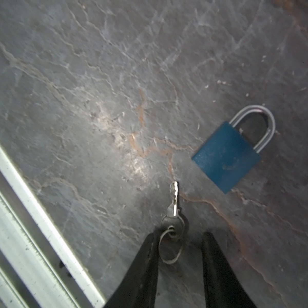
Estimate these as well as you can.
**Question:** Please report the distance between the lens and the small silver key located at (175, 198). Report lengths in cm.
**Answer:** About 9.5cm

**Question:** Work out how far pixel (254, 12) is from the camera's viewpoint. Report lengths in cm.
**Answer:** About 7.6cm

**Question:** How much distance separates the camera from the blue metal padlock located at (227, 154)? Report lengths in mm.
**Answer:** About 78mm

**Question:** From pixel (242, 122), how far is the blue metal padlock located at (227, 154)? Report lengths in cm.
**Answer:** About 2.0cm

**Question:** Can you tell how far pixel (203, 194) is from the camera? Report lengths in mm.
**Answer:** About 93mm

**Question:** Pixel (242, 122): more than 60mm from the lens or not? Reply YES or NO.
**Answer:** YES

